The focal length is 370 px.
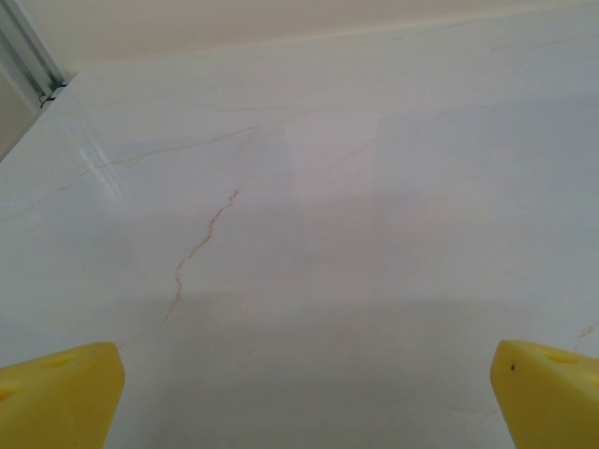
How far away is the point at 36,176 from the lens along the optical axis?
28.3 cm

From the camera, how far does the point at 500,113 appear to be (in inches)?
10.26

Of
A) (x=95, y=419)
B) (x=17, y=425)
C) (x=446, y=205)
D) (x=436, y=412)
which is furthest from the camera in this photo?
(x=446, y=205)

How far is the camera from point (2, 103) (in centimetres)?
39.7

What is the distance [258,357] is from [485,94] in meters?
0.25

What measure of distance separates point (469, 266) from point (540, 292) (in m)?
0.03

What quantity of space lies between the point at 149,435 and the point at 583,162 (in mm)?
271

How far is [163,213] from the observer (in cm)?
23.6

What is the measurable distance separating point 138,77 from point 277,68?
0.15 m

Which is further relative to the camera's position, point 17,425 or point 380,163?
point 380,163

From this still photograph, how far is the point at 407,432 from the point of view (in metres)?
0.14

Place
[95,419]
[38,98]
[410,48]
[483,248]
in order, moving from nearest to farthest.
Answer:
[95,419] < [483,248] < [410,48] < [38,98]

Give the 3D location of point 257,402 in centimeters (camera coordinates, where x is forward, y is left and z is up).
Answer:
(15.1, 1.8, -7.4)

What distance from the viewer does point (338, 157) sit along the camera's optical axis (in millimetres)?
250

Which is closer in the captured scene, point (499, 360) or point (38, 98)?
point (499, 360)

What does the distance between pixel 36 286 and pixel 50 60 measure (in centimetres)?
35.3

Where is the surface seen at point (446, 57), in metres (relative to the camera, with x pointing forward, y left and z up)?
(0.325, -0.130, 0.147)

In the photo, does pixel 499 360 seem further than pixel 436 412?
No

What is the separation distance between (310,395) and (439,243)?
101 millimetres

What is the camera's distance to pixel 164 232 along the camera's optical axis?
0.22 meters

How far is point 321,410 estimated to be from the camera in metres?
0.15

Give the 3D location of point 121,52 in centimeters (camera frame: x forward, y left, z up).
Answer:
(42.7, 21.0, 19.9)

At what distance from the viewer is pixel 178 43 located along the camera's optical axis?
0.42 metres
